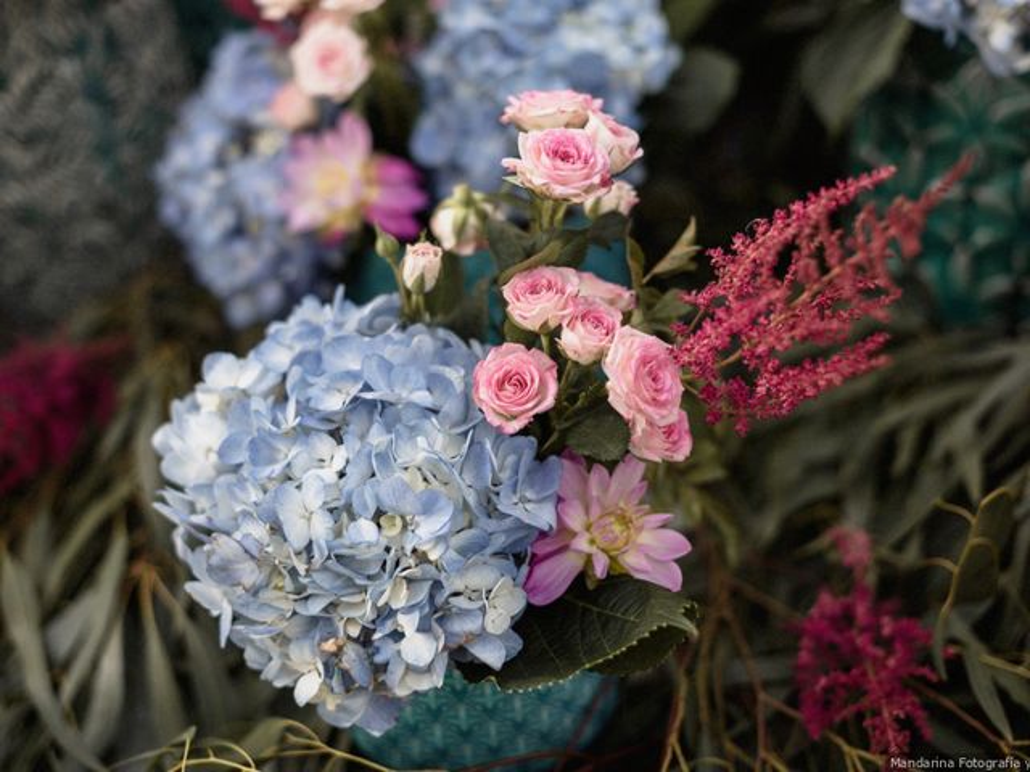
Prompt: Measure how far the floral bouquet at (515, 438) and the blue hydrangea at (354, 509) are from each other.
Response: 2.9 inches.

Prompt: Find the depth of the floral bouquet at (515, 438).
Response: 27.7 inches.

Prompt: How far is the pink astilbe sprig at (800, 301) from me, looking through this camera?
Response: 27.2 inches.

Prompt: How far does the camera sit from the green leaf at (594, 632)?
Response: 28.1 inches.

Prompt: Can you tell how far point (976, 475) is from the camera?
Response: 35.1 inches.

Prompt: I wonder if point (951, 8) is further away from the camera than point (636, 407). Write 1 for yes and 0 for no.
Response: 1

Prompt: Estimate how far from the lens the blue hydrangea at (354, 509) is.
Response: 27.0 inches.

